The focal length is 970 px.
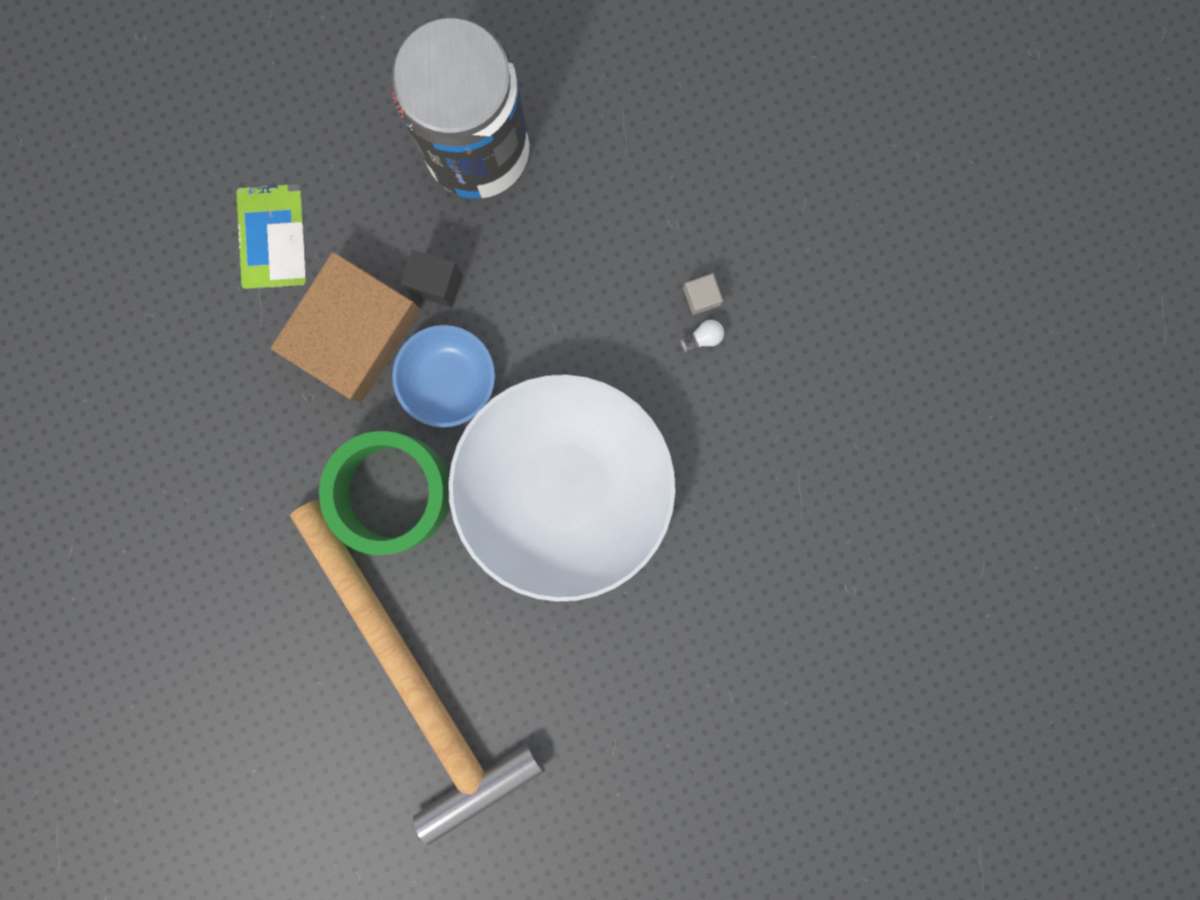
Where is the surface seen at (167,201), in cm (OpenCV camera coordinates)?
(-36.8, -21.1, 82.1)

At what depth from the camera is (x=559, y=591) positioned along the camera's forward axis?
2.531ft

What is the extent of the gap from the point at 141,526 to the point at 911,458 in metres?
0.649

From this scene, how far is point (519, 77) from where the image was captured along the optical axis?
0.825m

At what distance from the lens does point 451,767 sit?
778 millimetres

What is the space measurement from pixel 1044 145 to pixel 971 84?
0.081 m

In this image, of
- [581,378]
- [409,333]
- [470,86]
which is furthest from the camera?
[409,333]

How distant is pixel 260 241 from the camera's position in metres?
0.819

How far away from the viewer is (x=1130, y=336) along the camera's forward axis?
81.6 cm

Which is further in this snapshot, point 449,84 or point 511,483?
point 511,483

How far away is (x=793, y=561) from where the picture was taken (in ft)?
2.654

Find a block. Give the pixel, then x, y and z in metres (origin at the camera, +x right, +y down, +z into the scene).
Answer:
(703, 294), at (0.085, -0.128, 0.793)

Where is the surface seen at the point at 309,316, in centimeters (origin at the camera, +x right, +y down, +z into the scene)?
(-23.4, -10.8, 77.9)

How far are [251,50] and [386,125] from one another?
0.133m

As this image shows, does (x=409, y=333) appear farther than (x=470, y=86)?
Yes

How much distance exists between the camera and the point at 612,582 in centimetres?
76.5

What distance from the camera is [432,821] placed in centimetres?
77.5

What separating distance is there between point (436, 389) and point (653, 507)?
0.207 meters
